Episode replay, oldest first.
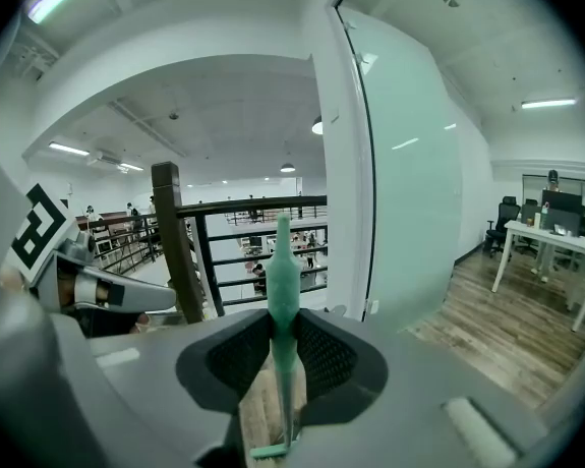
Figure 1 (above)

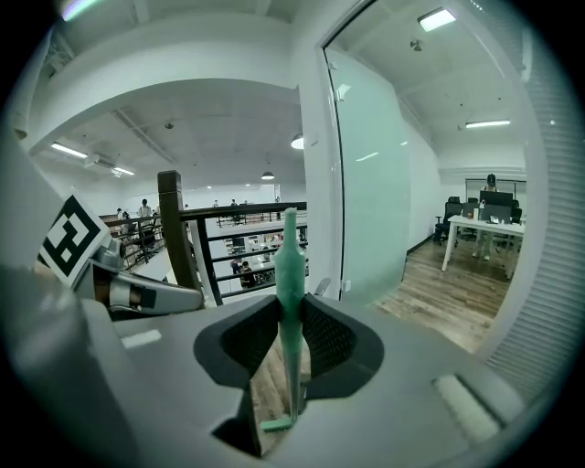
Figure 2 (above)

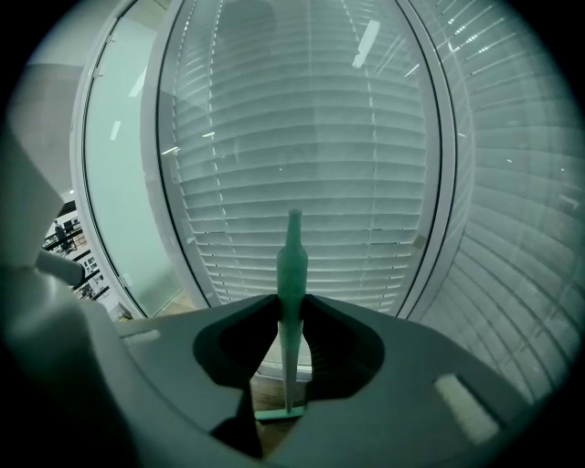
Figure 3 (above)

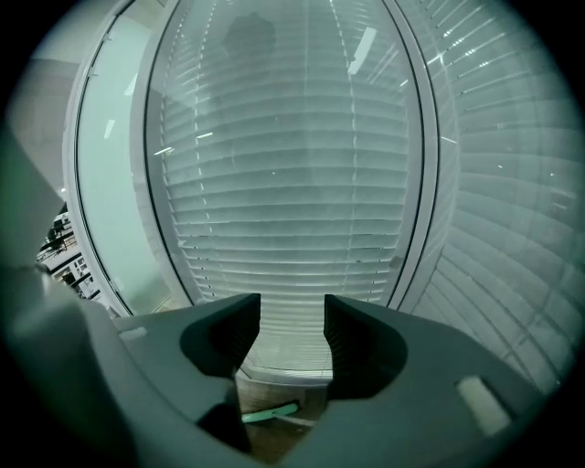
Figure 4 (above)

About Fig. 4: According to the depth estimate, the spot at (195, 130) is 0.15 meters from the camera.
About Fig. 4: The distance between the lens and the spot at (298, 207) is 0.18 meters.
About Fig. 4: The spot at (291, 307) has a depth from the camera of 0.25 meters.
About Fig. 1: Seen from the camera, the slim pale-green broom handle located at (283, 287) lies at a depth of 0.09 meters.
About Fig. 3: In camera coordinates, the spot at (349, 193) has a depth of 0.17 meters.
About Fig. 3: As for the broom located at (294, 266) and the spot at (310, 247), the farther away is the spot at (310, 247).
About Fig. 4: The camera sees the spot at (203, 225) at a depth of 0.20 meters.
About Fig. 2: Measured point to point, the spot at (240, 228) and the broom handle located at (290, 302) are 6.75 meters apart.
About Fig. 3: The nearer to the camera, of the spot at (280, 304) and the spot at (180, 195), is the spot at (280, 304).
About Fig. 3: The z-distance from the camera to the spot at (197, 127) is 0.15 meters.
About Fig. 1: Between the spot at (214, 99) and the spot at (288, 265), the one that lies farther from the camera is the spot at (214, 99).
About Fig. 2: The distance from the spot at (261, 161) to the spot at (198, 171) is 2.26 meters.
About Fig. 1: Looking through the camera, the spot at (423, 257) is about 0.81 meters away.
